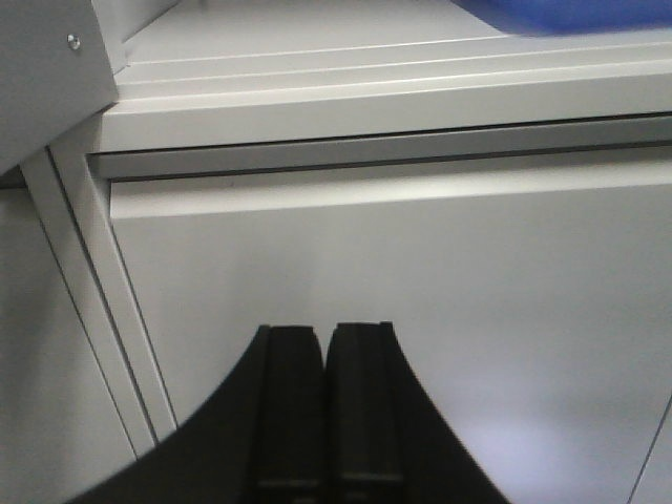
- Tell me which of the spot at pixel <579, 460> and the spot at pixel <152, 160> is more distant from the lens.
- The spot at pixel <579, 460>.
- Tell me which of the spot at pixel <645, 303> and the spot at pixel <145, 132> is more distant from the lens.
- The spot at pixel <645, 303>.
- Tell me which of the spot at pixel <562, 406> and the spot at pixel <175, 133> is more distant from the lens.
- The spot at pixel <562, 406>.
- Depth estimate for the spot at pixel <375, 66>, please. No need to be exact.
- Around 318 millimetres.
